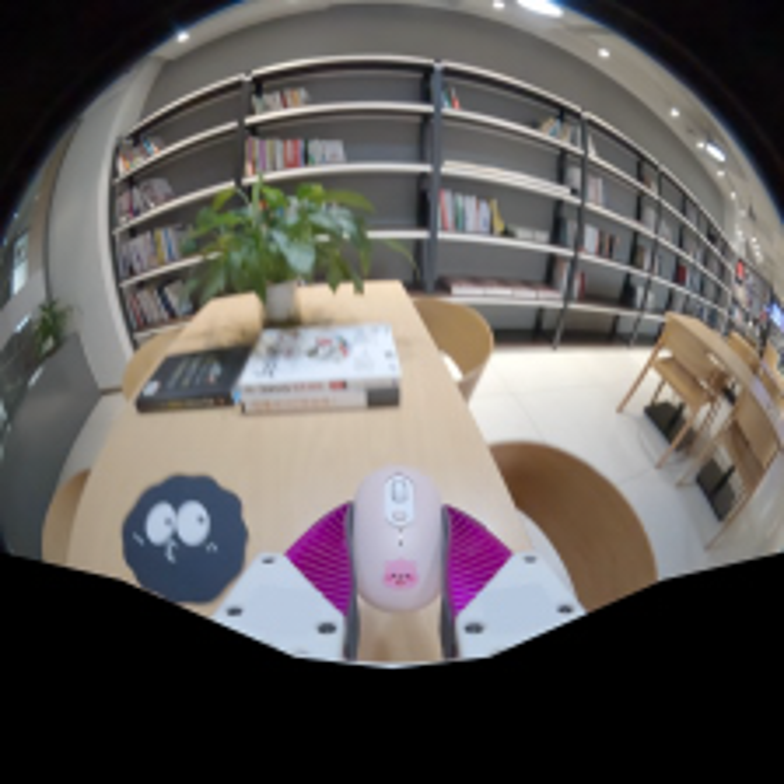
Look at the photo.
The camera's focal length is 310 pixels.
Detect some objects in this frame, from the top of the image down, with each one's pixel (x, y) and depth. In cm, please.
1. wooden chair: [460, 334], 90.1 cm
2. white thick book: [323, 358], 51.9 cm
3. wooden chair: [141, 365], 69.7 cm
4. black book: [190, 379], 50.3 cm
5. wooden table: [288, 470], 38.6 cm
6. dark round mouse pad: [187, 537], 28.1 cm
7. wooden chair: [600, 540], 35.3 cm

